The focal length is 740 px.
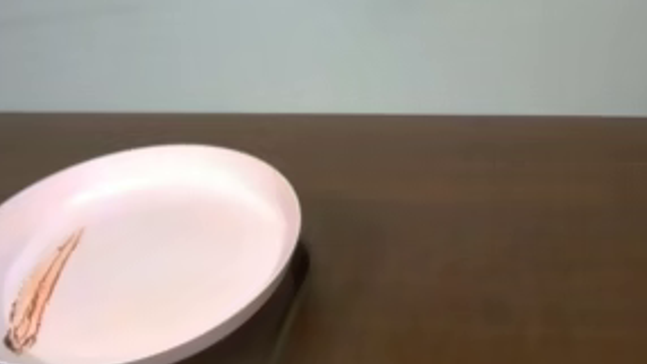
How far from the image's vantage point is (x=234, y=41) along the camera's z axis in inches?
25.14

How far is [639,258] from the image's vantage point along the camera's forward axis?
409 millimetres

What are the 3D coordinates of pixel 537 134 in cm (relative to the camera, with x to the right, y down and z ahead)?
(17.2, -3.8, 57.0)

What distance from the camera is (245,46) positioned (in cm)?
63.7

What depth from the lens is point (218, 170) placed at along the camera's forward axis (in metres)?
0.48

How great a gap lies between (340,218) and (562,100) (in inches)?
9.17

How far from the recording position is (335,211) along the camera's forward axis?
497mm

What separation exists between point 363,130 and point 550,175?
16.9cm

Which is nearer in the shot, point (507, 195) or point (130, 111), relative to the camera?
point (507, 195)

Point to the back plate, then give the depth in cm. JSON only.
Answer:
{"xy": [123, 254], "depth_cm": 45.3}

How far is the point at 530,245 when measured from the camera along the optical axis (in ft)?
1.42

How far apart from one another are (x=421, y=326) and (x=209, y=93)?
0.36 metres

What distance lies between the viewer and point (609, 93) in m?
0.58

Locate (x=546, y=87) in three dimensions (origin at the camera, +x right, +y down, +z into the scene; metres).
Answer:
(0.185, -0.079, 0.590)

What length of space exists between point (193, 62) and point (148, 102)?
0.06 meters

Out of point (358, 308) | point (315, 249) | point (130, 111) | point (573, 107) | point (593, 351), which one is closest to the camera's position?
point (593, 351)

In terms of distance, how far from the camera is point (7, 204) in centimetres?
46.9

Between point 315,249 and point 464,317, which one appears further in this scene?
point 315,249
